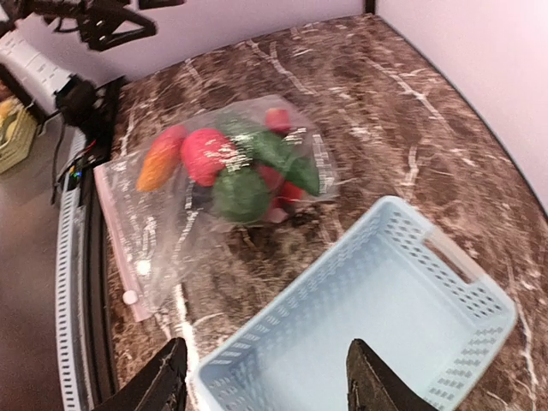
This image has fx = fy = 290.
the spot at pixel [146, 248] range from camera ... 41cm
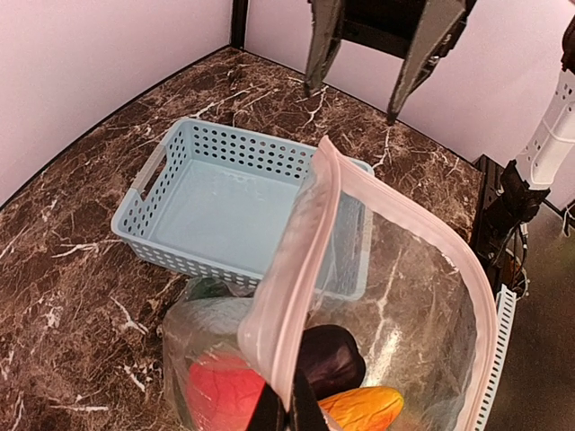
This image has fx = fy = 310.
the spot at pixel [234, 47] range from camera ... 77cm
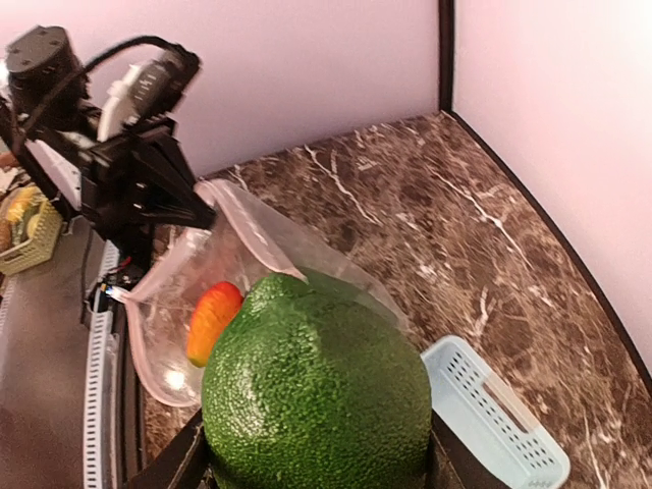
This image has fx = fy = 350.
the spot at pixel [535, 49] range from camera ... 43cm
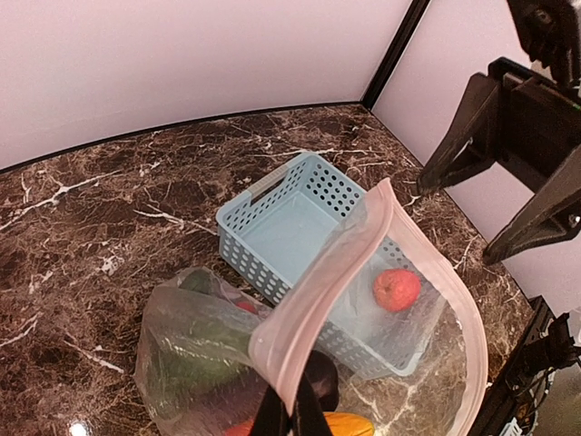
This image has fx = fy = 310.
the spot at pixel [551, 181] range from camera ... 11cm
